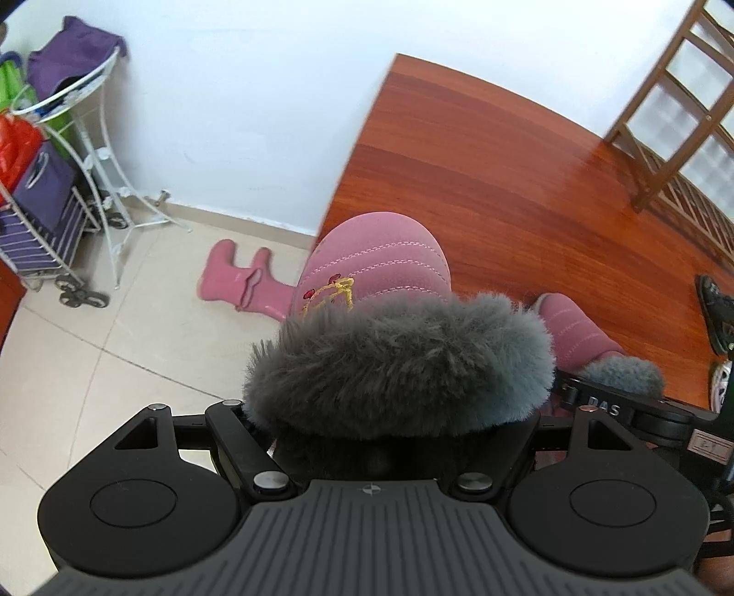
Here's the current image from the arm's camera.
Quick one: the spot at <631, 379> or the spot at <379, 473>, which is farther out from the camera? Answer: the spot at <631, 379>
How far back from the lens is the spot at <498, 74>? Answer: 55 cm
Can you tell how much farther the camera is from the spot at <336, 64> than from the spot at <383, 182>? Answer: 24 cm
